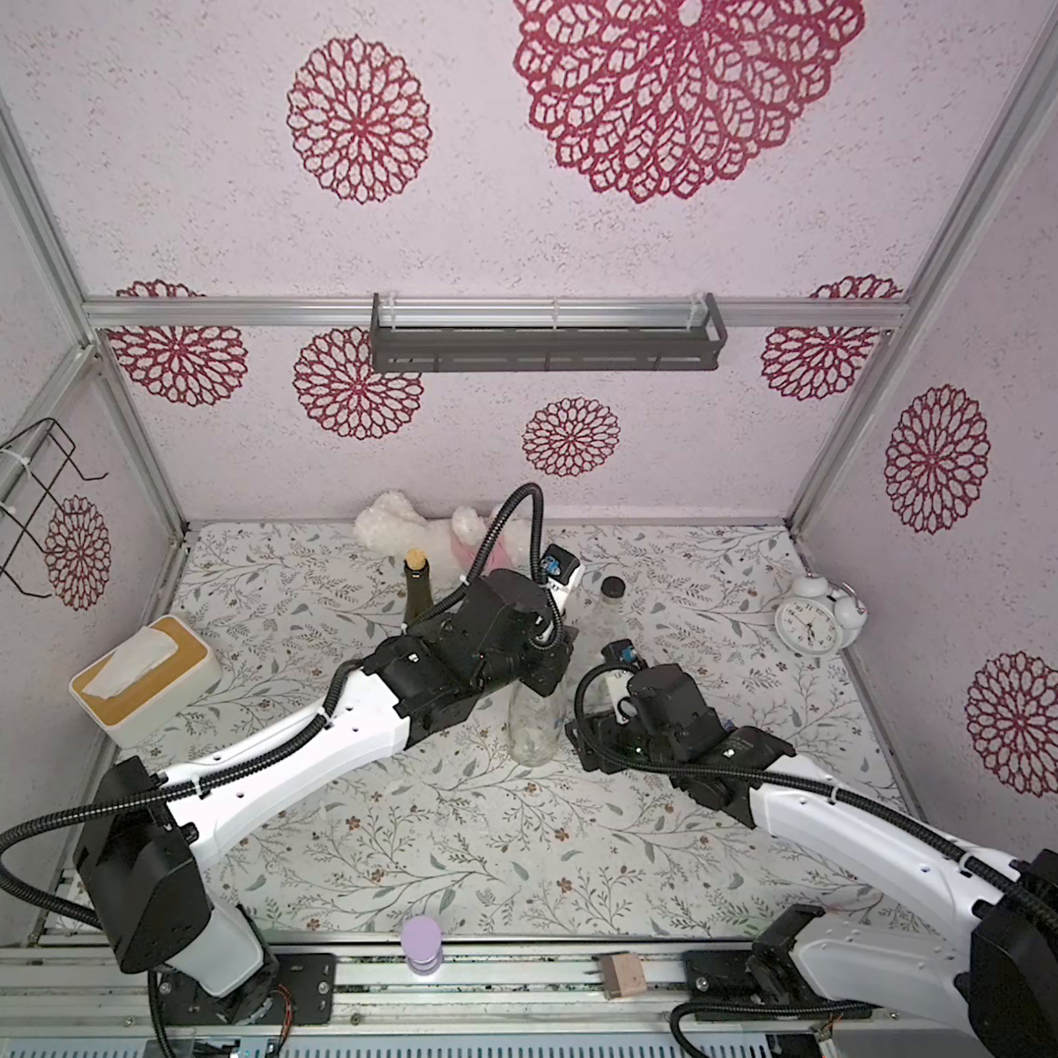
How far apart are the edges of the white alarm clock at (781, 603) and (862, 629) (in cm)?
11.4
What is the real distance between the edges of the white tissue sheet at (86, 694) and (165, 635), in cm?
13.3
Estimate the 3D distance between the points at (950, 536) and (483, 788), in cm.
73.9
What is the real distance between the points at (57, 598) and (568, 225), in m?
0.87
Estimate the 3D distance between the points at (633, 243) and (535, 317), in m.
0.16
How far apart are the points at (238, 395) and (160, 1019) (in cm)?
86.0
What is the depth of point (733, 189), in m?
0.84
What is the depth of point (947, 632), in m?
0.92
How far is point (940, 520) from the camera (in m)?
0.93
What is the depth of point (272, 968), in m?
0.66
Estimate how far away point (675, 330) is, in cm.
96.1
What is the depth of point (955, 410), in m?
0.89
